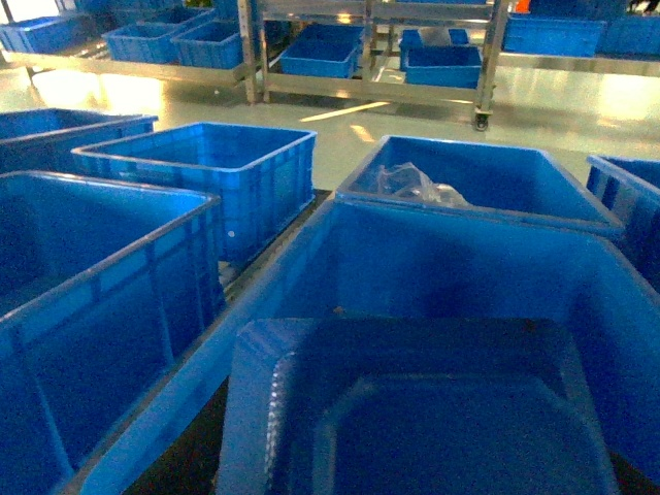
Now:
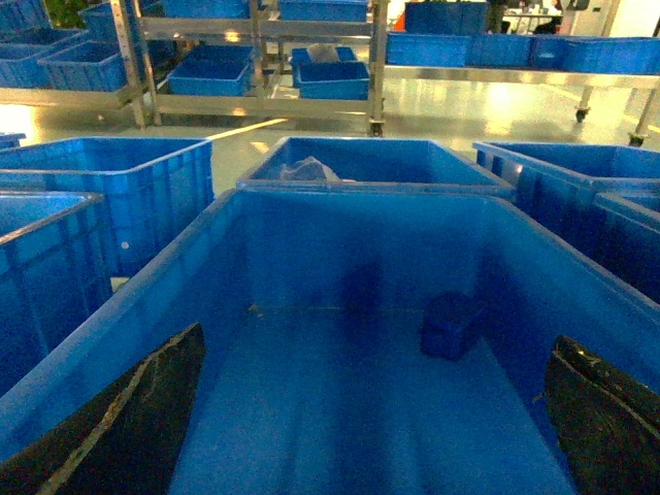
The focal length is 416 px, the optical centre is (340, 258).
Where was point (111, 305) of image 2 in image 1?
[226, 325]
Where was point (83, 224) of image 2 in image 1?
[202, 222]
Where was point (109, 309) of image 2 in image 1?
[225, 329]
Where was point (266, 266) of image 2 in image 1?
[355, 274]
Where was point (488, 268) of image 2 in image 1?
[580, 310]
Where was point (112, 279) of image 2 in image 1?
[219, 265]
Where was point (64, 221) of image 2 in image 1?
[189, 222]
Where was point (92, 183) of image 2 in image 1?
[210, 177]
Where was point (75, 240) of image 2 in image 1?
[195, 237]
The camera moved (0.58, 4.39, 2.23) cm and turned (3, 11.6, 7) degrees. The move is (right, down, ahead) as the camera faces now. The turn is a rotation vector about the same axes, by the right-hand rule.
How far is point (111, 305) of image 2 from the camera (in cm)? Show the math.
In image 1: (226, 325)
Lens distortion: small
With the camera's turn undone = (226, 325) rotated by (-3, -11.6, -7) degrees = (139, 374)
Shift in y = 374 - 305 = 69 px
Pixels from centre = 374 - 258 = 116 px
Depth = (focal length * move down - pixels from centre * move ahead) / shift = (416 * 4.39 - 116 * 2.23) / 69 = (1826.24 - 258.68) / 69 = 1567.56 / 69 = 22.7 cm
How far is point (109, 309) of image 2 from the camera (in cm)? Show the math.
In image 1: (225, 329)
Lens distortion: small
With the camera's turn undone = (225, 329) rotated by (-3, -11.6, -7) degrees = (138, 379)
Shift in y = 379 - 309 = 70 px
Pixels from centre = 379 - 258 = 121 px
Depth = (focal length * move down - pixels from centre * move ahead) / shift = (416 * 4.39 - 121 * 2.23) / 70 = (1826.24 - 269.83) / 70 = 1556.41 / 70 = 22.2 cm
